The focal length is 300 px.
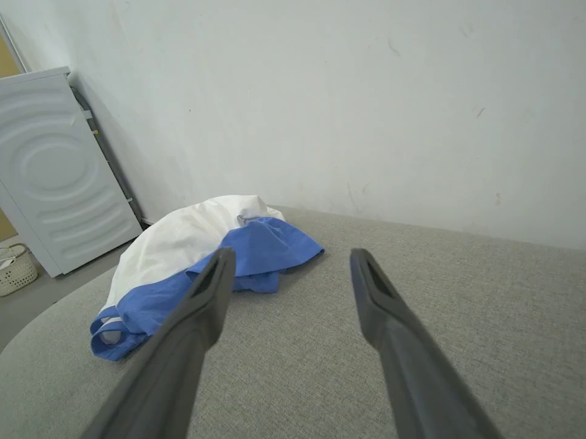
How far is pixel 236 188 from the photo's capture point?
941 mm

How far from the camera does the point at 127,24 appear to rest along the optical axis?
87.3 cm

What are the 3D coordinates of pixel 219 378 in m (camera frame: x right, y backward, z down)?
(-0.060, -0.243, 0.130)

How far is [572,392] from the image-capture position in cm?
17.3

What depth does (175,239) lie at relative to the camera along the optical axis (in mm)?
374

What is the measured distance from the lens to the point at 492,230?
47.0 cm

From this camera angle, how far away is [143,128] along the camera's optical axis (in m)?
1.189

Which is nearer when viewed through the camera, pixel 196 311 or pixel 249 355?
pixel 196 311

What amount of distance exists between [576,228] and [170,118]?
105.1 cm

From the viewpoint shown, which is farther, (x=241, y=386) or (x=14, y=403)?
(x=14, y=403)

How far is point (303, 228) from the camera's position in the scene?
45.7 cm

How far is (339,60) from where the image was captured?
500 mm

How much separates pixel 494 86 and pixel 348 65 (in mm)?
221

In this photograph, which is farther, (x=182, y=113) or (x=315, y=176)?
(x=182, y=113)

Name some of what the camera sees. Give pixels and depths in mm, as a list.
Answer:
- washing machine (40, 164): 1231 mm
- garment (180, 244): 372 mm
- small basket (6, 267): 1332 mm

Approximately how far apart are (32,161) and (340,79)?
1349 millimetres

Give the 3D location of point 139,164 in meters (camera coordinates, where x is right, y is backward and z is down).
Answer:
(-0.748, -1.450, -0.265)

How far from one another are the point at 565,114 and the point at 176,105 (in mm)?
933
